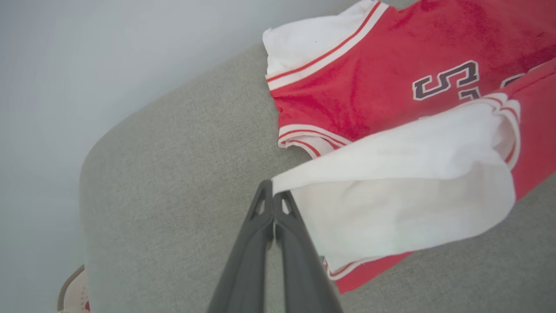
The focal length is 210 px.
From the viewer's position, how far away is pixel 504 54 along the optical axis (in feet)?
0.682

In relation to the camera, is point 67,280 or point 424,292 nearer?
point 424,292

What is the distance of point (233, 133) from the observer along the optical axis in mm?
286

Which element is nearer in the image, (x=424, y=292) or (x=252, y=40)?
(x=424, y=292)

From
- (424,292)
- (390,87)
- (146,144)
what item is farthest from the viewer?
(146,144)

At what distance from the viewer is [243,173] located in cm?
26.1

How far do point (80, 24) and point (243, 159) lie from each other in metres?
0.311

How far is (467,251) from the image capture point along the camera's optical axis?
7.14 inches

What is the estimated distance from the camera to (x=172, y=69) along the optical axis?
1.328 feet

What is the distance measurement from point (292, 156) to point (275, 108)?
0.073 meters

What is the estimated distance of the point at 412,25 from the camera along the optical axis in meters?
0.259

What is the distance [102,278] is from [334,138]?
0.352 metres

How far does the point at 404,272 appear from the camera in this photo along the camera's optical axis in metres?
0.190

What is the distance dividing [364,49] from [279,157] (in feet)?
0.561

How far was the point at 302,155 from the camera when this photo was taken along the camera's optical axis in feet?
0.814

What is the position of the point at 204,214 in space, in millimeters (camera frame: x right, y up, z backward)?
(-87, -78, -258)

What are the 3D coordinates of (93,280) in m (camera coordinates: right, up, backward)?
(-0.249, -0.178, -0.278)

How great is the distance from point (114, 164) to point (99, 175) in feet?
0.103

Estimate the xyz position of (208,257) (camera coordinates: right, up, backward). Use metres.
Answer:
(-0.076, -0.120, -0.238)

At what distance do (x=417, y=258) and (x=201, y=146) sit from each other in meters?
0.274

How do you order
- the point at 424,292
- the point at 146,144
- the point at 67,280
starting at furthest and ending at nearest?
the point at 67,280, the point at 146,144, the point at 424,292

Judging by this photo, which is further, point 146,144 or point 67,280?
point 67,280

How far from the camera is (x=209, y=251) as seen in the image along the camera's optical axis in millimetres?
240
